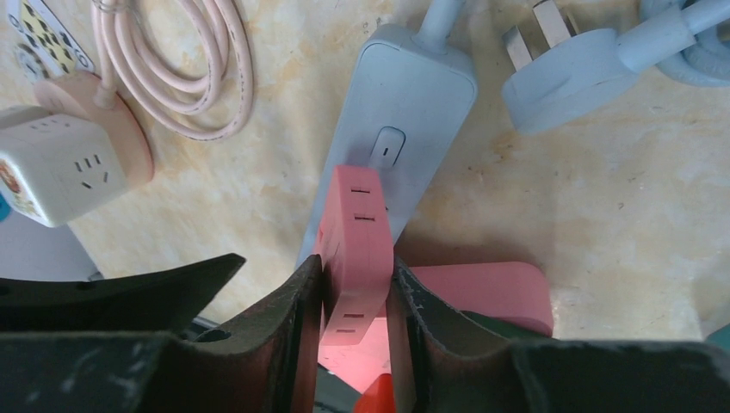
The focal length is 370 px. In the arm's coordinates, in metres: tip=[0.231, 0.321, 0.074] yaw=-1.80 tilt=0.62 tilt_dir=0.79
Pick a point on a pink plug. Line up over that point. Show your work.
Pink plug: at (357, 233)
Going straight down, the gripper lands at: (384, 230)
Gap right in the image ≈ 0.012 m, after correcting for the viewing angle (in raw pixels, the point is left of the landing spot)
Gap up in the image ≈ 0.027 m
Image right, in the arm's axes = (cos(yaw), sin(yaw)) = (cos(-1.80), sin(-1.80)) = (-0.227, -0.974)
Image up, in the arm's axes = (-sin(yaw), cos(yaw)) = (0.974, -0.227)
Move = gap right × image right + gap up × image up = 0.012 × (-0.227, -0.974) + 0.027 × (0.974, -0.227) = (0.024, -0.018) m
Target = tip + move = (0.231, 0.321) + (0.024, -0.018) = (0.255, 0.303) m
Length of the move = √(0.024² + (-0.018)²) = 0.030 m
Lined up before the move (within 0.02 m)? 0.030 ≥ 0.02, so no
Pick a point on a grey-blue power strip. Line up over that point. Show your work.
Grey-blue power strip: at (414, 103)
Going straight down, the gripper lands at: (384, 230)
Gap right in the image ≈ 0.011 m
Gap up in the image ≈ 0.059 m
Image right, in the arm's axes = (cos(yaw), sin(yaw)) = (cos(-1.80), sin(-1.80)) = (-0.227, -0.974)
Image up, in the arm's axes = (-sin(yaw), cos(yaw)) = (0.974, -0.227)
Move = gap right × image right + gap up × image up = 0.011 × (-0.227, -0.974) + 0.059 × (0.974, -0.227) = (0.055, -0.024) m
Target = tip + move = (0.231, 0.321) + (0.055, -0.024) = (0.286, 0.297) m
Length of the move = √(0.055² + (-0.024)²) = 0.060 m
Lined up before the move (within 0.02 m)? 0.060 ≥ 0.02, so no
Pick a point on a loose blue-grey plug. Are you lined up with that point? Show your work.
Loose blue-grey plug: at (568, 72)
Going straight down, the gripper lands at: (384, 230)
Gap right in the image ≈ 0.056 m
Gap up in the image ≈ 0.075 m
Image right, in the arm's axes = (cos(yaw), sin(yaw)) = (cos(-1.80), sin(-1.80)) = (-0.227, -0.974)
Image up, in the arm's axes = (-sin(yaw), cos(yaw)) = (0.974, -0.227)
Move = gap right × image right + gap up × image up = 0.056 × (-0.227, -0.974) + 0.075 × (0.974, -0.227) = (0.060, -0.072) m
Target = tip + move = (0.231, 0.321) + (0.060, -0.072) = (0.291, 0.249) m
Length of the move = √(0.060² + (-0.072)²) = 0.094 m
Lined up (within 0.02 m)? 0.094 ≥ 0.02, so no
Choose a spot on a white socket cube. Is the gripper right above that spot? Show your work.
White socket cube: at (52, 176)
Going straight down, the gripper lands at: (384, 230)
Gap right in the image ≈ -0.216 m
Gap up in the image ≈ -0.013 m, after correcting for the viewing angle (in raw pixels, the point is above the landing spot)
Image right, in the arm's axes = (cos(yaw), sin(yaw)) = (cos(-1.80), sin(-1.80)) = (-0.227, -0.974)
Image up, in the arm's axes = (-sin(yaw), cos(yaw)) = (0.974, -0.227)
Move = gap right × image right + gap up × image up = -0.216 × (-0.227, -0.974) + (-0.013) × (0.974, -0.227) = (0.036, 0.213) m
Target = tip + move = (0.231, 0.321) + (0.036, 0.213) = (0.267, 0.534) m
Length of the move = √(0.036² + 0.213²) = 0.216 m
Lined up (within 0.02 m)? 0.216 ≥ 0.02, so no
